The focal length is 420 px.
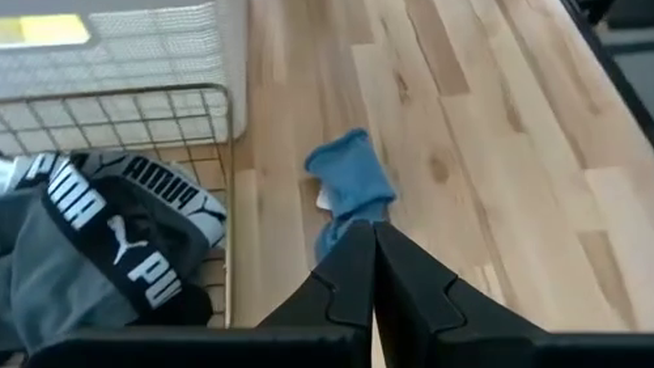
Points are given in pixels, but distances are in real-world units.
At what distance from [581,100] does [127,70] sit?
19.79 inches

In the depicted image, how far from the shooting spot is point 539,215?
0.43 m

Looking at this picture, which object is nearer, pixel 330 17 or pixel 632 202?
pixel 632 202

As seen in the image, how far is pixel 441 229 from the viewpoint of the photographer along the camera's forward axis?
425mm

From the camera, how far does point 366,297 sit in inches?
2.64

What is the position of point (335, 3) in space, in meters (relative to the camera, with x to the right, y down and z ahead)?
(0.013, -0.261, 0.605)

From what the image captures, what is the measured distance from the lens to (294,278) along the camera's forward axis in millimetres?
402

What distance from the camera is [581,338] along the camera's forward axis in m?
0.04

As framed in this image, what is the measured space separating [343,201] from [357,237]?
0.999ft

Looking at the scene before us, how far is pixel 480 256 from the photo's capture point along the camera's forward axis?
1.346 ft

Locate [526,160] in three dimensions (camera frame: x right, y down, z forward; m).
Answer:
(0.222, -0.026, 0.465)

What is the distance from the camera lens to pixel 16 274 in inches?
11.45

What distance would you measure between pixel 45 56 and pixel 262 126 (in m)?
0.22

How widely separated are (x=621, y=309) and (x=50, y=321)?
0.47 meters

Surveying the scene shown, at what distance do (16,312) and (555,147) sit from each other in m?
0.52

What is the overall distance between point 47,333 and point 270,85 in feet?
1.14

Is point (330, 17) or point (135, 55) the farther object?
point (330, 17)

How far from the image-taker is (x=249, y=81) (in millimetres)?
528

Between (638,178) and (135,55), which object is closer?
(135,55)

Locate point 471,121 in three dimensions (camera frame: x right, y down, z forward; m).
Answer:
(0.171, -0.074, 0.494)

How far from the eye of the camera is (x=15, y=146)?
0.39 meters
